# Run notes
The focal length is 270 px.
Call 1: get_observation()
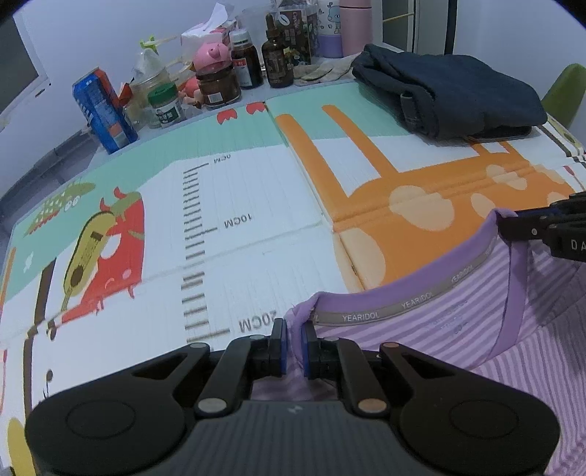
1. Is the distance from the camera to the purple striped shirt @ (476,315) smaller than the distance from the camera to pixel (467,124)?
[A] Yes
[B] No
[A] Yes
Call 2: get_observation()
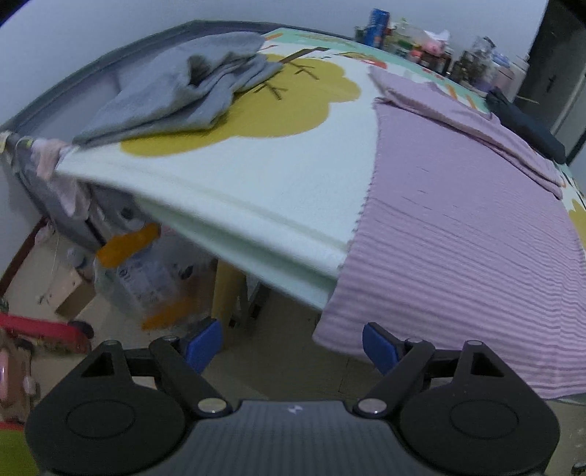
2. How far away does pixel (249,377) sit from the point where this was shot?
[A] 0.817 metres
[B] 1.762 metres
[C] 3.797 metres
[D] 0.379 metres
[A] 0.817 metres
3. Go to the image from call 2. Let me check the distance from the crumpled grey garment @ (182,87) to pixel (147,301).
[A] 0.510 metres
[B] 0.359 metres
[A] 0.510 metres
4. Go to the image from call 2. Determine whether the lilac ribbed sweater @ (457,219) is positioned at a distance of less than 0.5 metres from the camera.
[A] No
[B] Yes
[B] Yes
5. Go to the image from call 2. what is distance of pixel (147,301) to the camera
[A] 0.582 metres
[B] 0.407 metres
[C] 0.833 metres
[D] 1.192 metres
[A] 0.582 metres
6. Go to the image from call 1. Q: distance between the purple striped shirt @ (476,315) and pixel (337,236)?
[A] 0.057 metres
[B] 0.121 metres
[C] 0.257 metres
[B] 0.121 metres
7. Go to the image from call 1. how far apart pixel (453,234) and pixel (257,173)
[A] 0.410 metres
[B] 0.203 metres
[B] 0.203 metres
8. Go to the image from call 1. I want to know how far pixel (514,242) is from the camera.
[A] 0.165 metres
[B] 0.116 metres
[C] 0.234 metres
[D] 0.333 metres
[A] 0.165 metres
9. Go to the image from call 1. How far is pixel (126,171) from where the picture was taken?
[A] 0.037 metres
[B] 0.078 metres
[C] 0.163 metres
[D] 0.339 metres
[D] 0.339 metres
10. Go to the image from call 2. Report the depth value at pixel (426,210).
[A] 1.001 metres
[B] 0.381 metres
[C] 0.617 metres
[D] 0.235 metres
[D] 0.235 metres
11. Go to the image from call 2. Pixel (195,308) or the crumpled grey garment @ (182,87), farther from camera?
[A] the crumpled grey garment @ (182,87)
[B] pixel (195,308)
[B] pixel (195,308)
